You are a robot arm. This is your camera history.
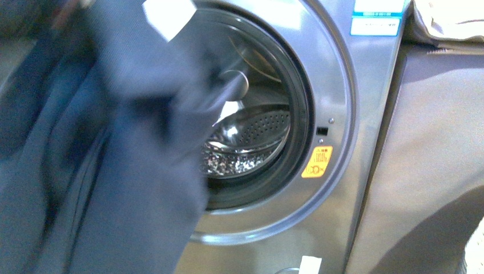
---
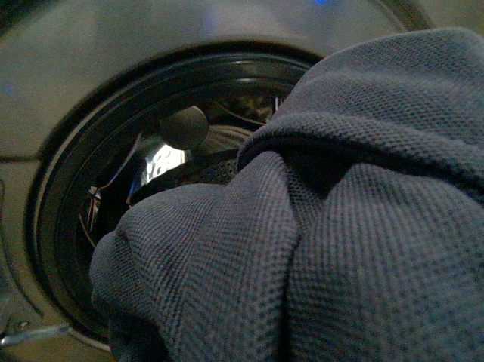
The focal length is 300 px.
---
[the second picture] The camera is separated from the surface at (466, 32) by 0.07 metres.
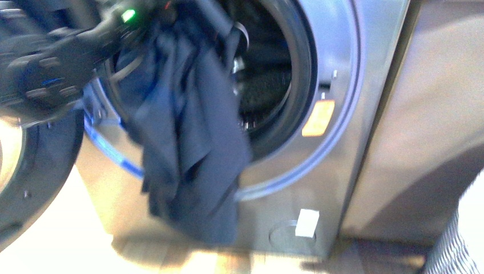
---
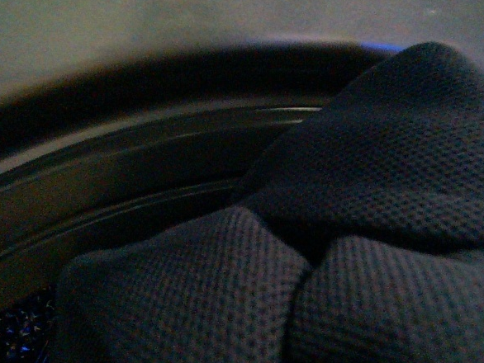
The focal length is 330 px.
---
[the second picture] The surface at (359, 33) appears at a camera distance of 0.25 metres.
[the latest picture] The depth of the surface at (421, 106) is 0.07 metres.
